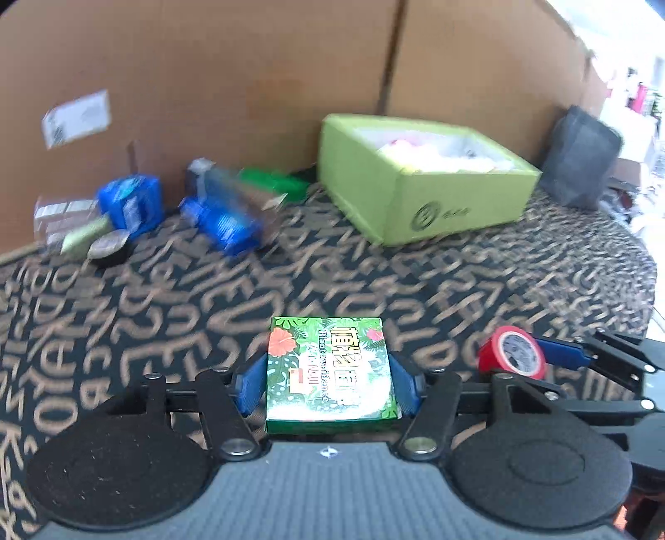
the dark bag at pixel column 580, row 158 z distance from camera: 20in
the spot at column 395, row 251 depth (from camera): 13in
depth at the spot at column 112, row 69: 8in
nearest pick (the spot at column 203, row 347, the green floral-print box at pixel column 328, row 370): the green floral-print box at pixel column 328, row 370
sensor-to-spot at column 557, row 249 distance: 15in
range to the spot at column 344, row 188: 14in
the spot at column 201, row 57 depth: 10in
